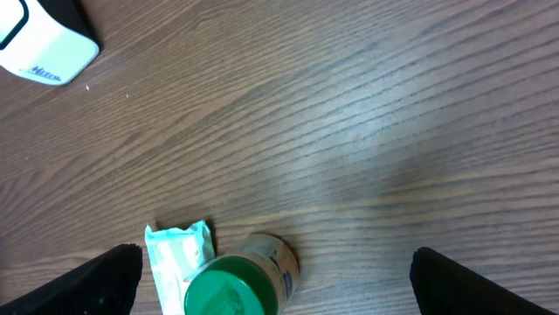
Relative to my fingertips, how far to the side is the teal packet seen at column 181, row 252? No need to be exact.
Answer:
9 cm to the left.
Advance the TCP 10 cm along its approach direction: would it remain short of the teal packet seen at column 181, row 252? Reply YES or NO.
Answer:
YES.
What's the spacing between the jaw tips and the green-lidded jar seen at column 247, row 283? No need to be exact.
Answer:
11 cm.
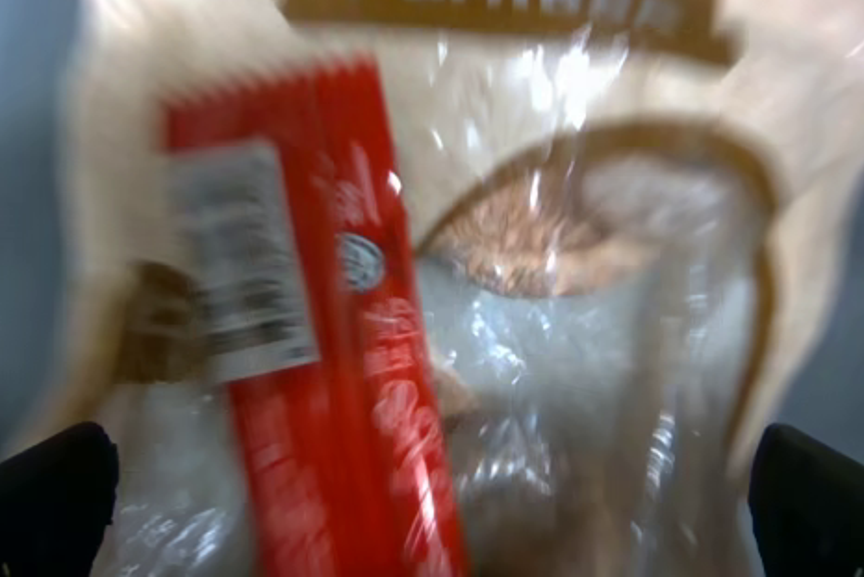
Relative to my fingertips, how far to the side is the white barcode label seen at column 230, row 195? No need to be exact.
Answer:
3 cm to the left.
